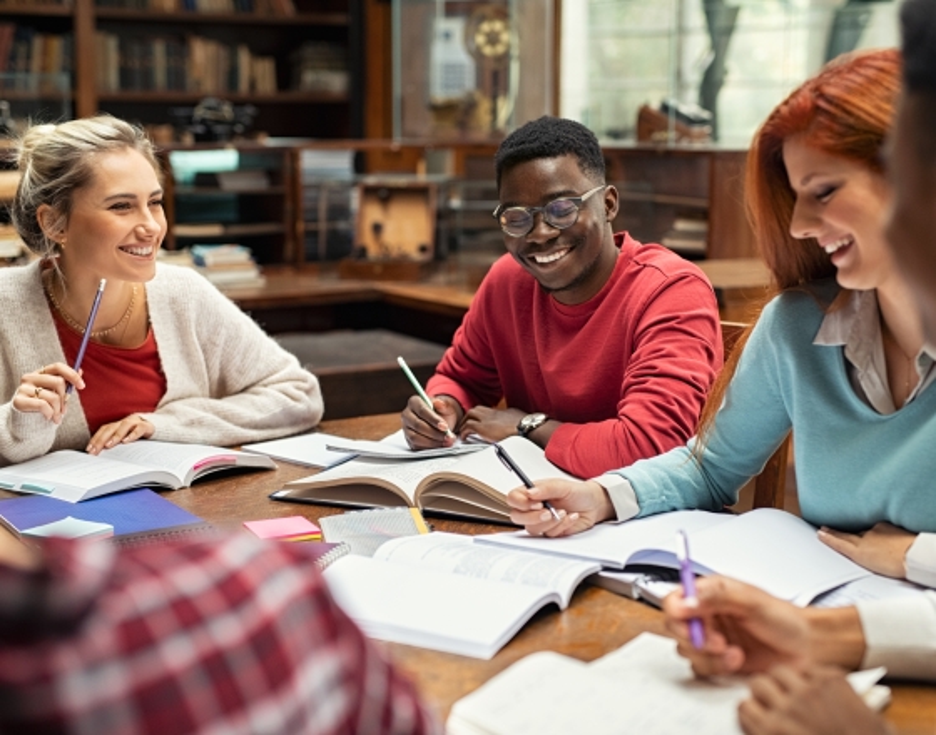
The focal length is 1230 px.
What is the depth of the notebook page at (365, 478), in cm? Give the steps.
Opposite edges: (274, 496), (457, 458)
Actual size ≈ 28.4 cm
Size in pixels = √((457 − 274)² + (496 − 458)²) = 187 px
Distance from the camera = focal length × actual size ÷ size in pixels = 1230 × 28.4 ÷ 187 = 186.8 cm
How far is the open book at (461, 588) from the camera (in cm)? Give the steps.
Opposite edges: (332, 562), (567, 607)
Actual size ≈ 26.8 cm
Size in pixels = √((567 − 332)² + (607 − 562)²) = 239 px
Distance from the camera = focal length × actual size ÷ size in pixels = 1230 × 26.8 ÷ 239 = 137.9 cm
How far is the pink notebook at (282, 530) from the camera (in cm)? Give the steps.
Opposite edges: (251, 532), (318, 527)
Actual size ≈ 9.3 cm
Size in pixels = √((318 − 251)² + (532 − 527)²) = 67 px
Distance from the camera = focal length × actual size ÷ size in pixels = 1230 × 9.3 ÷ 67 = 170.7 cm
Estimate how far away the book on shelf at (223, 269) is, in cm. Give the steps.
Opposite edges: (191, 248), (264, 282)
Actual size ≈ 30.0 cm
Size in pixels = √((264 − 191)² + (282 − 248)²) = 81 px
Distance from the camera = focal length × actual size ÷ size in pixels = 1230 × 30.0 ÷ 81 = 455.6 cm
